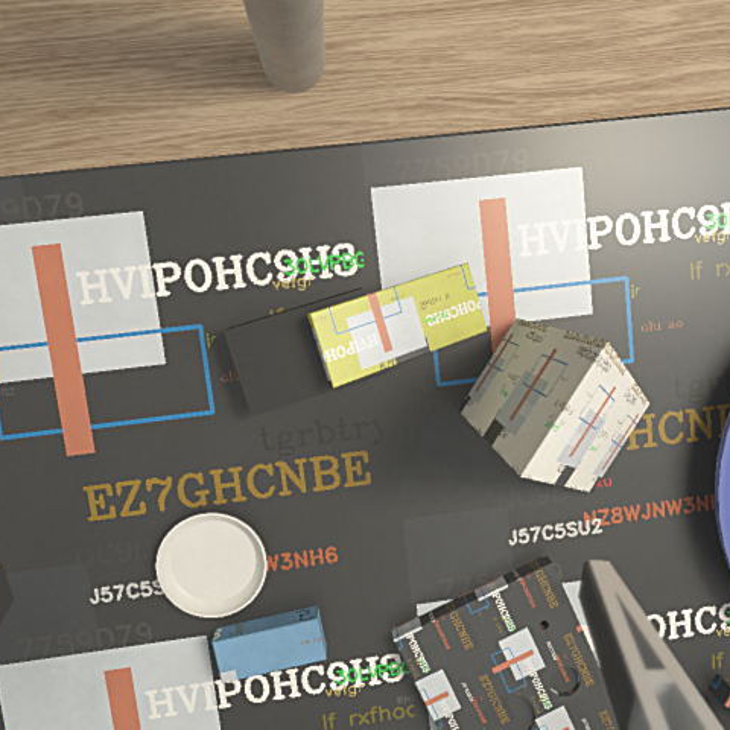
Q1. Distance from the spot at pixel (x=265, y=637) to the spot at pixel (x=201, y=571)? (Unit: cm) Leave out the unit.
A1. 5.5

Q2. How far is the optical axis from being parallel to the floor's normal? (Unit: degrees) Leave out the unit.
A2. 8

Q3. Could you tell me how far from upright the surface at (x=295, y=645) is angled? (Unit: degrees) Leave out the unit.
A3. 90

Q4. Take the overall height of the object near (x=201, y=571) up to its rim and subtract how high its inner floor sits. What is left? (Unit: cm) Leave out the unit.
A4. 0.7

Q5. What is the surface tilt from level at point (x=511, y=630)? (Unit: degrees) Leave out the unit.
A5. 0

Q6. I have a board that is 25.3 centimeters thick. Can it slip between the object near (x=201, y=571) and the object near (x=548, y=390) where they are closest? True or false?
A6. False

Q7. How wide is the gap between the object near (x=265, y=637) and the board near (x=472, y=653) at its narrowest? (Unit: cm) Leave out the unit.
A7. 4.1

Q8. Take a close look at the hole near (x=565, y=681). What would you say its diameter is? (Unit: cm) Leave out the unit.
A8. 2.0

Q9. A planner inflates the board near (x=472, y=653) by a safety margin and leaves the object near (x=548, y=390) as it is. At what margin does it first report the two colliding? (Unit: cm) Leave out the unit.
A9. 4.8

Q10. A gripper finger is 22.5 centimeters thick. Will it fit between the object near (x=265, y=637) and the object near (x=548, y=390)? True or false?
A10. False

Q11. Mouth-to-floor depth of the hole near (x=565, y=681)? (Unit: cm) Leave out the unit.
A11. 0.5

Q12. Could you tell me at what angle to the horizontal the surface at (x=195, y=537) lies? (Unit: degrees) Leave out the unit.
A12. 0

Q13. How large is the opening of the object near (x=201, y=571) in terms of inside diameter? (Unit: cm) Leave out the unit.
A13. 6.1

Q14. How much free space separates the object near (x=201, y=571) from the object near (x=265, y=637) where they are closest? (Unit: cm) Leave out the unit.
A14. 1.0

